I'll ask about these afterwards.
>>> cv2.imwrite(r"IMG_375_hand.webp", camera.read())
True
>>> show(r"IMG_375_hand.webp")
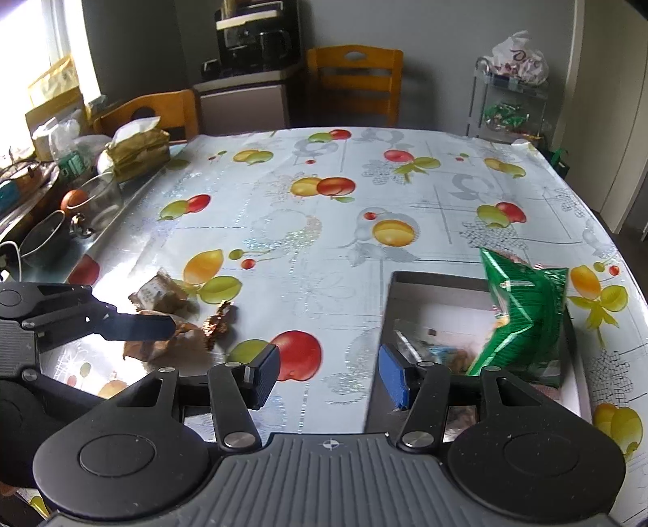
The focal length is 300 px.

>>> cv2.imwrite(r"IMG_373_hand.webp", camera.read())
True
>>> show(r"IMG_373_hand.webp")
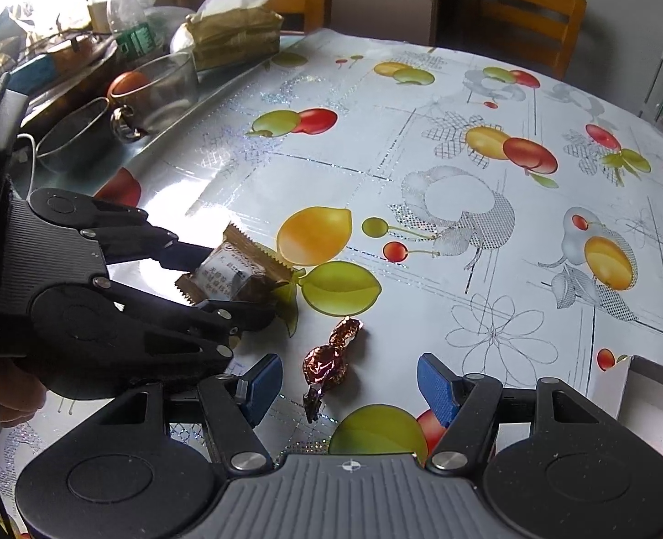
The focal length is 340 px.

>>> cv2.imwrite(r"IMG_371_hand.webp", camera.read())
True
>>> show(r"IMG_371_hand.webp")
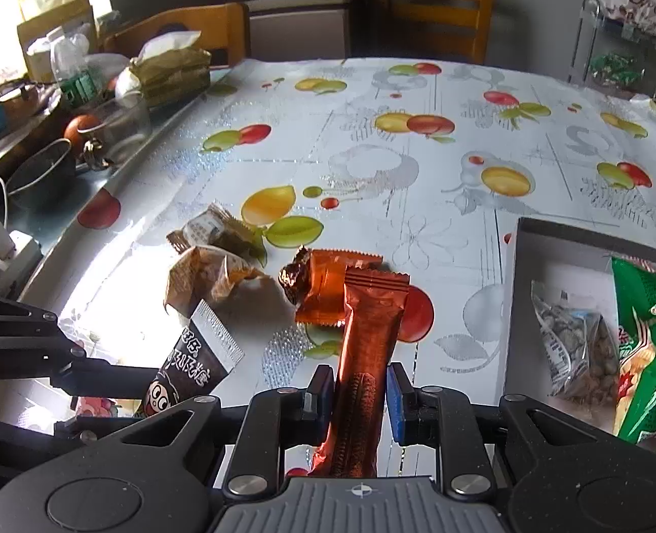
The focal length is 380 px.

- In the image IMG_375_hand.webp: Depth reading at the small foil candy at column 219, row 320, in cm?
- 28.4 centimeters
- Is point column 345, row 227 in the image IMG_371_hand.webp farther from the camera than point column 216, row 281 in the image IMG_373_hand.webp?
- yep
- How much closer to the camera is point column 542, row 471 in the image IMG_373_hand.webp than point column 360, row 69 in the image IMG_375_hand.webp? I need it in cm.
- 109.3 centimeters
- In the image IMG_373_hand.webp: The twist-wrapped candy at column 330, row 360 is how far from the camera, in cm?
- 18.1 centimeters
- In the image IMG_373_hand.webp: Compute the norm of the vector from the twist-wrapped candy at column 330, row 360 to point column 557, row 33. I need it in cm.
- 127.9 centimeters
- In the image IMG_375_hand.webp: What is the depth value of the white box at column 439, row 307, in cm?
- 28.8 centimeters
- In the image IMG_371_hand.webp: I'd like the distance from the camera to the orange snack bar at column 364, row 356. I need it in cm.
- 14.5 centimeters
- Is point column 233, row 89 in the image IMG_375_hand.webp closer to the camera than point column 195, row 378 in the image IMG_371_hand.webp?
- nope
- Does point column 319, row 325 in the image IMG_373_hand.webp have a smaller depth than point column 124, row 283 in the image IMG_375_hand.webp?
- yep
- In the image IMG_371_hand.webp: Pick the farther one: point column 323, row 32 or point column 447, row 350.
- point column 323, row 32
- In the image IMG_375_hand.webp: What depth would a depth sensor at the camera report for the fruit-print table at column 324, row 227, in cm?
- 38.8 centimeters
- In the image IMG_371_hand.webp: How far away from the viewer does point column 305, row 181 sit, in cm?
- 38.2 centimeters
